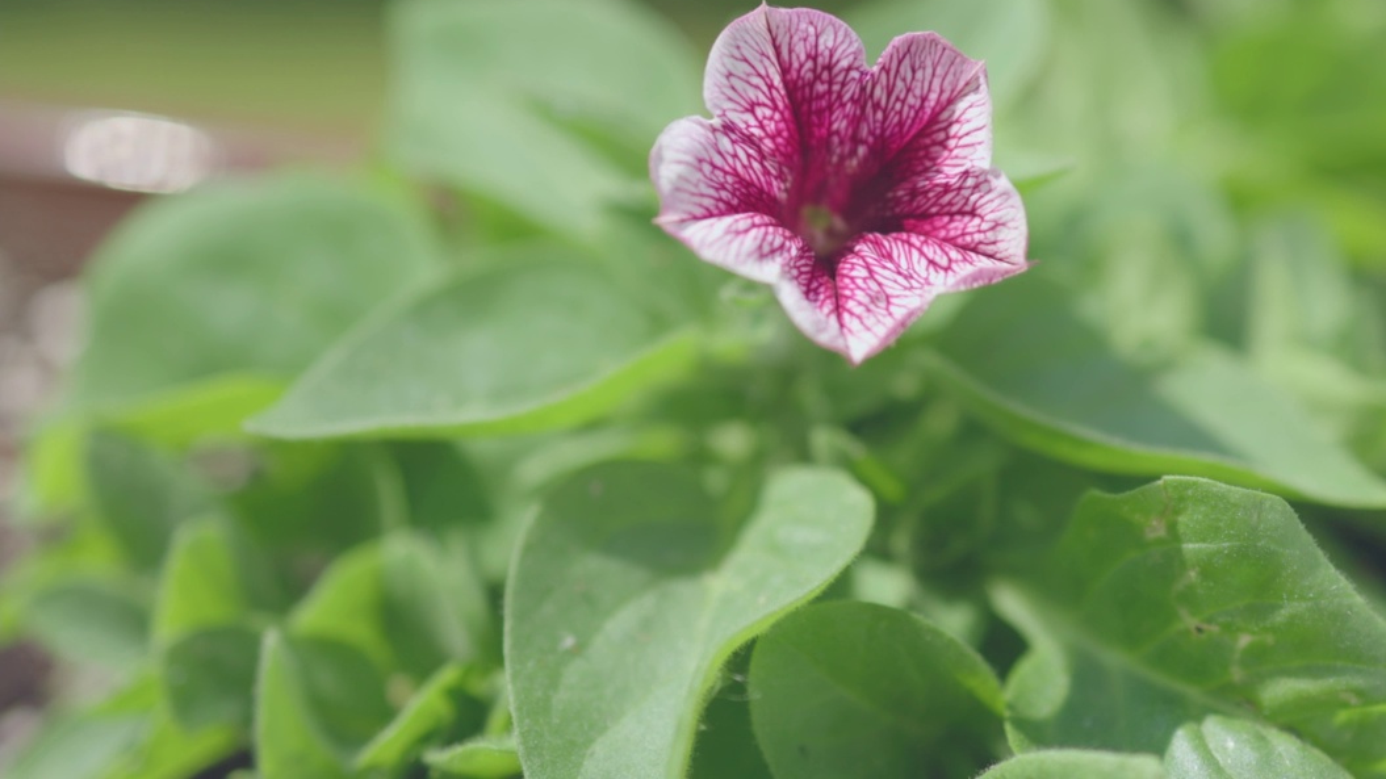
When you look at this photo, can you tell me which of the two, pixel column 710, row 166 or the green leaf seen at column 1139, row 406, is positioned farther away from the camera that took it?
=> the green leaf seen at column 1139, row 406
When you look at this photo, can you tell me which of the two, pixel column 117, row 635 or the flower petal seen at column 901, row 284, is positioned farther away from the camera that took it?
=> pixel column 117, row 635
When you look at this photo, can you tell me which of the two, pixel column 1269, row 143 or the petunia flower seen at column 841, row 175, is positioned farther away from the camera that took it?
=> pixel column 1269, row 143
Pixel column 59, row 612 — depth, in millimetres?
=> 332 mm
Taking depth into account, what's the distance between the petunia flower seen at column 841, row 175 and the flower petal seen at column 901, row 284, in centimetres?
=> 3.1 cm
